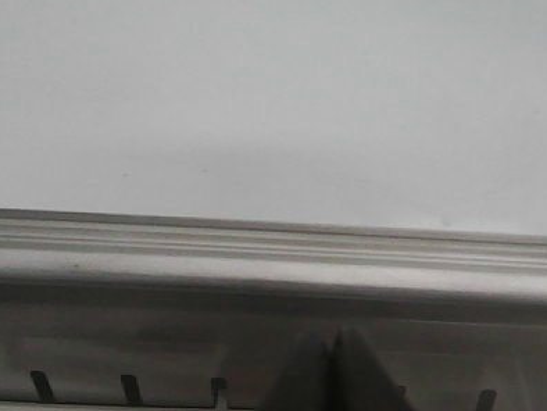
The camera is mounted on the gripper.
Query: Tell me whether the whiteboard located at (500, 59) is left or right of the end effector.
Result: Right, judging by the image.
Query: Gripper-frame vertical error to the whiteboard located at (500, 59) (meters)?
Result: It's 0.039 m up.
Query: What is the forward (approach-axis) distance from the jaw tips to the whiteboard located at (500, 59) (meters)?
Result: Roughly 0.101 m ahead of the tips.
